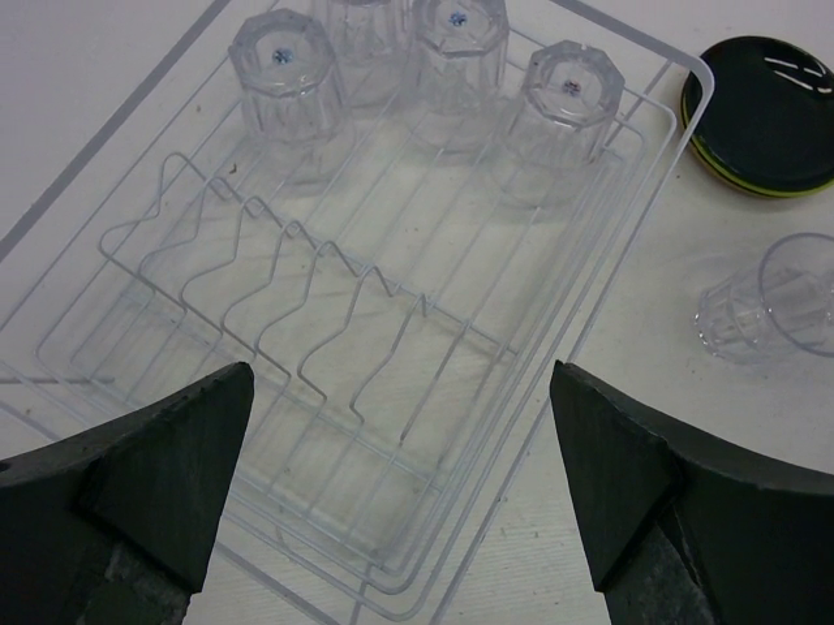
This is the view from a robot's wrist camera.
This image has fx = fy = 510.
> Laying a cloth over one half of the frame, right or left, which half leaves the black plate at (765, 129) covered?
right
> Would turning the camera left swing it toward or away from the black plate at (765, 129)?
away from
